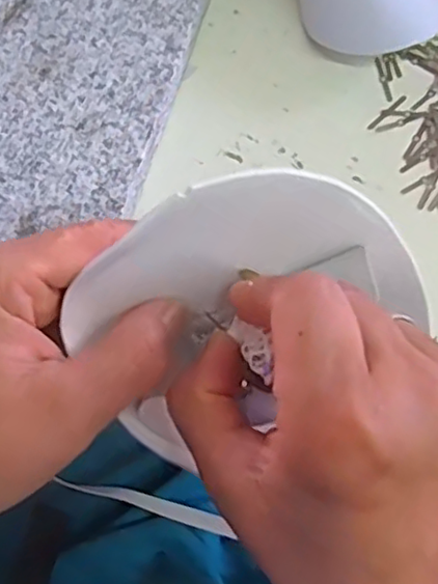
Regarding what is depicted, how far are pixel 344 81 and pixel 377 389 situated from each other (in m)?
0.257

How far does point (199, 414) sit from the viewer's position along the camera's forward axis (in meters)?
0.204

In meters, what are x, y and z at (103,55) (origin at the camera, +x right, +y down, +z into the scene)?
(-0.062, -0.126, 0.349)

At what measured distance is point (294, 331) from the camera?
0.176 meters

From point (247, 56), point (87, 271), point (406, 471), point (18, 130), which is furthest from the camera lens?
point (247, 56)

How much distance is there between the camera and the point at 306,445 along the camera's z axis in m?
0.166

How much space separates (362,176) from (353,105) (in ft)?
0.147

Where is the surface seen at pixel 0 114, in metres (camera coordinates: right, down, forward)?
(-0.114, -0.092, 0.337)

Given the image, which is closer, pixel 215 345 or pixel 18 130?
pixel 215 345

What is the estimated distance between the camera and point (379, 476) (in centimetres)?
16.6

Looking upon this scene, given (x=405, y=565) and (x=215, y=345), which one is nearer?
(x=405, y=565)

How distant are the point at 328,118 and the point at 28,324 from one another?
0.772ft

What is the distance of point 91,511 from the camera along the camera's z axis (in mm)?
458

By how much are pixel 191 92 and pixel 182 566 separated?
30.7 cm

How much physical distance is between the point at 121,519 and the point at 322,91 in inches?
12.34

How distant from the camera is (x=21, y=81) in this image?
1.125 feet

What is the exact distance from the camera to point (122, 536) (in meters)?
0.450

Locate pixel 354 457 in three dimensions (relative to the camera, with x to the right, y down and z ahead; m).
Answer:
(0.032, 0.040, 0.163)

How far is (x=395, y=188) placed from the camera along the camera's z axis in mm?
360

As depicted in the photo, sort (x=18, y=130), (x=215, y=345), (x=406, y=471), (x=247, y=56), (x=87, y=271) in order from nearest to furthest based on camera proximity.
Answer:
(x=406, y=471) → (x=87, y=271) → (x=215, y=345) → (x=18, y=130) → (x=247, y=56)

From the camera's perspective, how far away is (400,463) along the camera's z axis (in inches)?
6.56

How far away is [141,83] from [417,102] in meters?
0.153
